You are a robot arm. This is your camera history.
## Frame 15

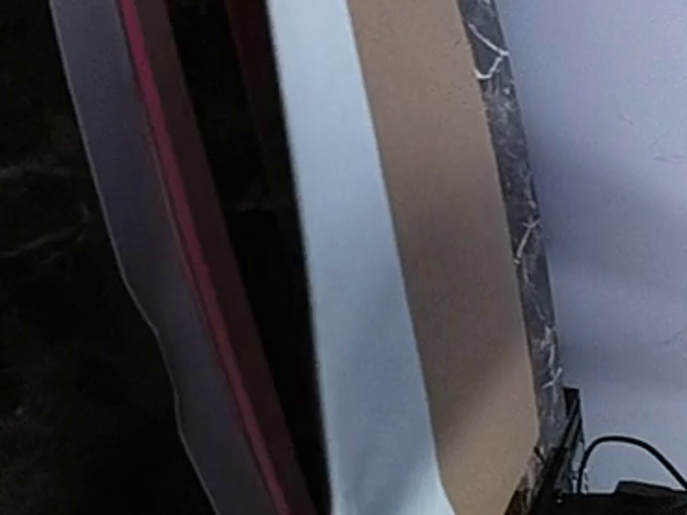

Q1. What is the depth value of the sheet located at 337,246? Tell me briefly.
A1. Looks like 11.1 inches.

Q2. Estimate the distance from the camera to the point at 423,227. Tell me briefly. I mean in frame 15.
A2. Maybe 14.8 inches.

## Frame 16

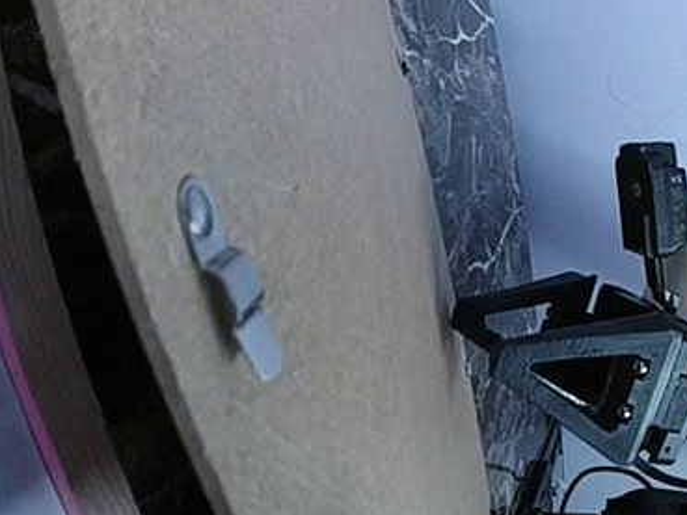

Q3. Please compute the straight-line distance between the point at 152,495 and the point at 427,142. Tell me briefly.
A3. Best guess: 10.3 inches.

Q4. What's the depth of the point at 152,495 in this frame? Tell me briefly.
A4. Roughly 6.0 inches.

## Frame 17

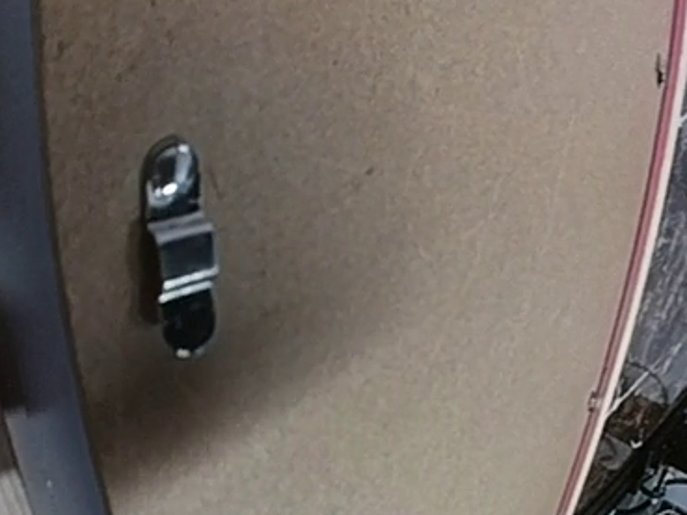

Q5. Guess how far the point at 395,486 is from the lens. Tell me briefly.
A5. 7.9 inches from the camera.

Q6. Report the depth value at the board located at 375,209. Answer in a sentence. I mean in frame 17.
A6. Its depth is about 5.9 inches.

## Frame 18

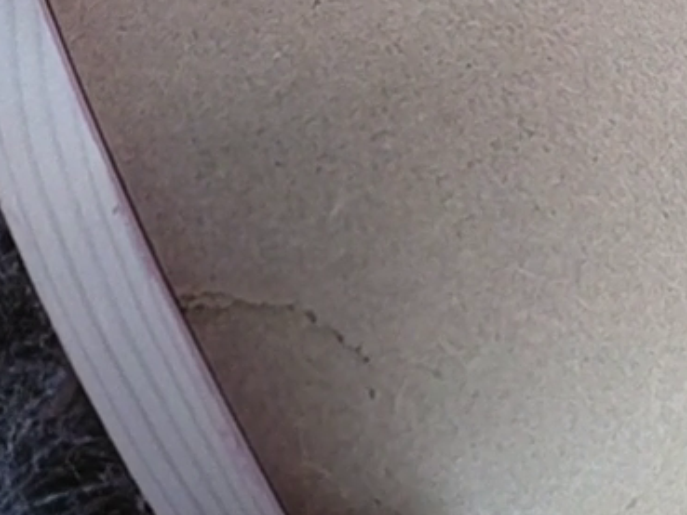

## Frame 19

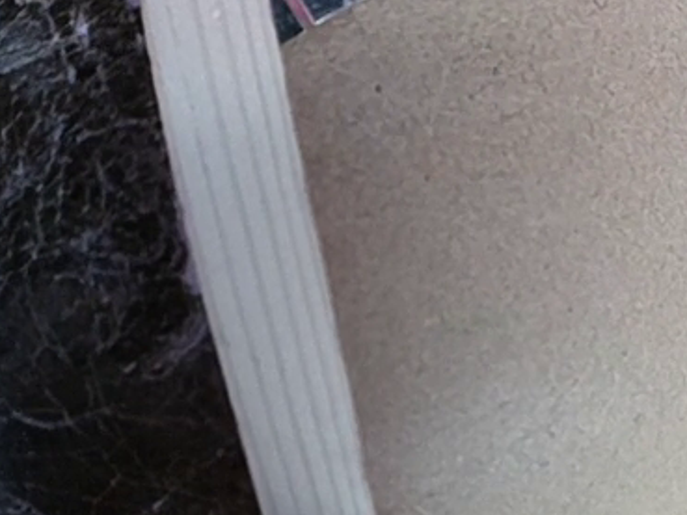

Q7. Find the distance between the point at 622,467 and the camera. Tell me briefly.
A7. Depth: 3.8 inches.

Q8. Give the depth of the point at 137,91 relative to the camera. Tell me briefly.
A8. 3.2 inches from the camera.

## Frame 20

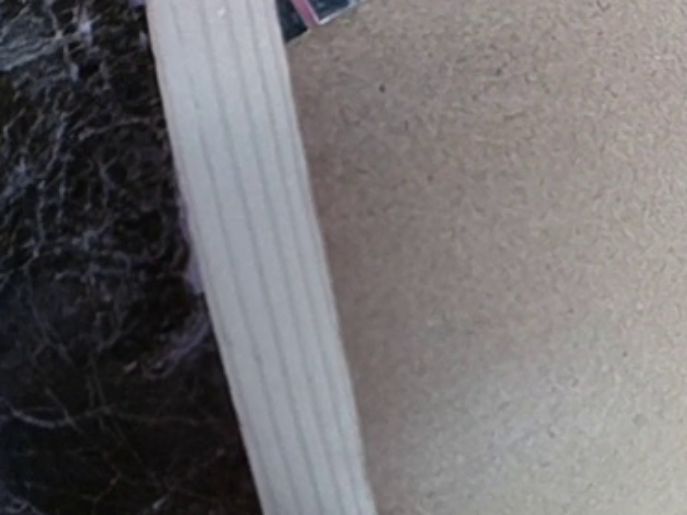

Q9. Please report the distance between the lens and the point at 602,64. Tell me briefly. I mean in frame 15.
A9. Maybe 25.3 inches.

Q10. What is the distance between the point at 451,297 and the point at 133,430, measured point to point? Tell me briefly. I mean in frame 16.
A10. Close to 9.4 inches.

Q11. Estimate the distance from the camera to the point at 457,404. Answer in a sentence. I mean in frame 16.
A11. I'd say 12.3 inches.

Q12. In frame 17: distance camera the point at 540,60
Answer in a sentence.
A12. The camera is 7.4 inches from the point at 540,60.

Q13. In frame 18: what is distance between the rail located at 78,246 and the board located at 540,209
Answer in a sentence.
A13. My estimate is 2.8 inches.

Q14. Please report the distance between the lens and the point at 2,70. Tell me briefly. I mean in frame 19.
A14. 3.0 inches from the camera.

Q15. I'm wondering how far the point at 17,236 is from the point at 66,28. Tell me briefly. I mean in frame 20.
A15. About 1.2 inches, straight-line.

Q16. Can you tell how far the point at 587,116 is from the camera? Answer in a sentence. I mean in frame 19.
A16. That's 3.4 inches.

